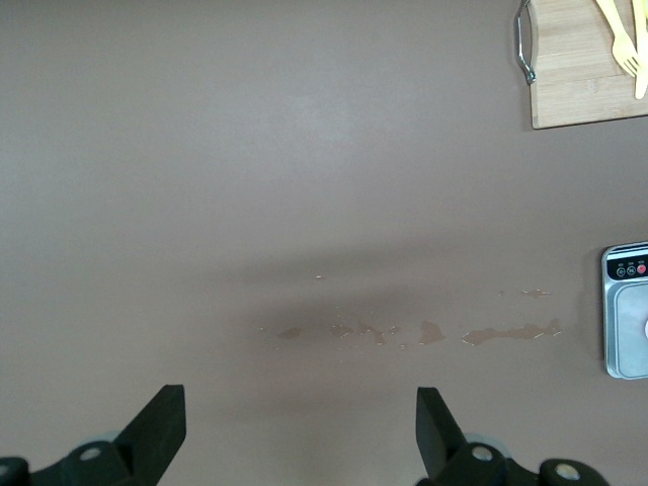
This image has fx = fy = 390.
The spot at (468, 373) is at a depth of 59.8cm.
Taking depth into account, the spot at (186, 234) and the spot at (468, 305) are 42.2cm apart.
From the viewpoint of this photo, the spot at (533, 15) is 50.7cm away.
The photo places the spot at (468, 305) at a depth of 57.9cm.
